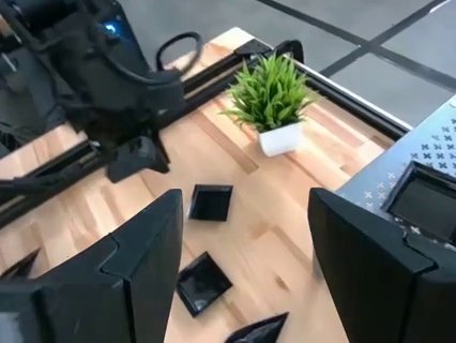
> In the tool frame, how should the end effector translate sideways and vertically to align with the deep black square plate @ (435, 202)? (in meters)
It's 0.171 m to the right and 0.091 m down in the gripper's frame.
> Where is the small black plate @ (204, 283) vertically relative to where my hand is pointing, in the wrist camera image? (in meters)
Estimate: 0.267 m down.
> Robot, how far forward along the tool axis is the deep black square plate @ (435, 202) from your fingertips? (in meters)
0.164 m ahead.
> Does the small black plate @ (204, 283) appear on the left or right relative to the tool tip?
Should be left.
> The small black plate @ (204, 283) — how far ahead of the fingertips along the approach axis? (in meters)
Around 0.263 m to go.
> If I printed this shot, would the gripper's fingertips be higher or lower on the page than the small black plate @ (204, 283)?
In the shot, the gripper's fingertips appear higher than the small black plate @ (204, 283).
